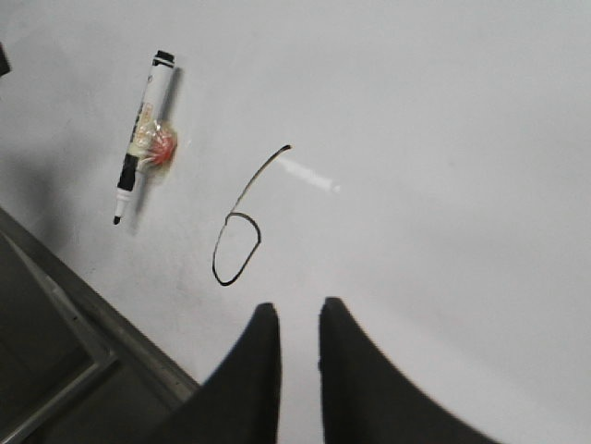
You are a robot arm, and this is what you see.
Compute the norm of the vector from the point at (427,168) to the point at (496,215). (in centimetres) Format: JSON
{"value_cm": 4}
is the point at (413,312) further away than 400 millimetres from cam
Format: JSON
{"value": false}
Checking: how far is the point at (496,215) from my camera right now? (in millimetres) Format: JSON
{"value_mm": 220}
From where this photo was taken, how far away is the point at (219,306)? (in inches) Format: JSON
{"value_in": 13}
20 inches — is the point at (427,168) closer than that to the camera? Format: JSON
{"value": true}
